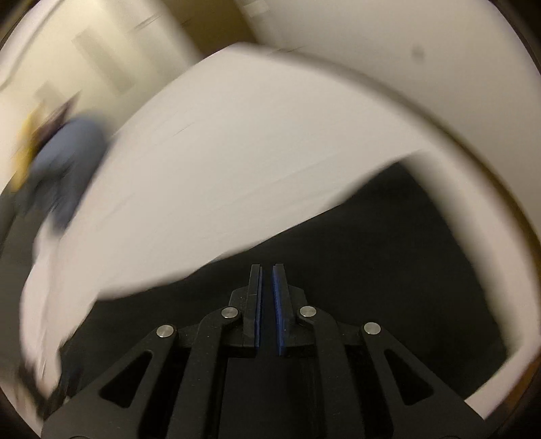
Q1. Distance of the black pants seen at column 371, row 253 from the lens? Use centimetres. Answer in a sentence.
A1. I'd estimate 14.5 cm.

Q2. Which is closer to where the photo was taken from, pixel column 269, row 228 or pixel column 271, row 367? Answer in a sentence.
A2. Pixel column 271, row 367 is closer.

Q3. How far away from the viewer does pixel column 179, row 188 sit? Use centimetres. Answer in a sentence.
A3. It's 28.0 cm away.

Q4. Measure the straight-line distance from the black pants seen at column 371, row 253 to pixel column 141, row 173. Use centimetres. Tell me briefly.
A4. Roughly 44.5 cm in a straight line.

